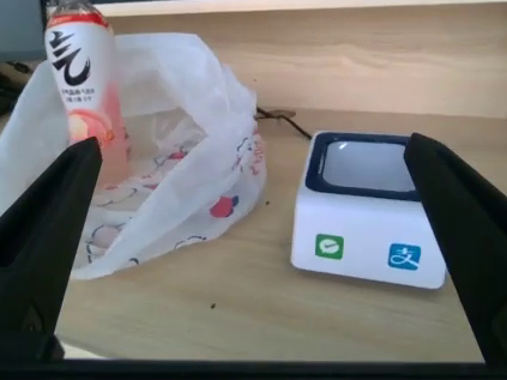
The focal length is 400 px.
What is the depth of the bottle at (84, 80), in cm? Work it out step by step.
True span ≈ 5.6 cm
Edges: (58, 85), (115, 75)
Apparent span = √((115 − 58)² + (85 − 75)²) = 58 px
Depth = focal length × true span / apparent span = 400 × 5.6 / 58 = 38.6 cm
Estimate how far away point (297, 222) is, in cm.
28.0
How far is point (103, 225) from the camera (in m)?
0.354
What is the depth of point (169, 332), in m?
0.253
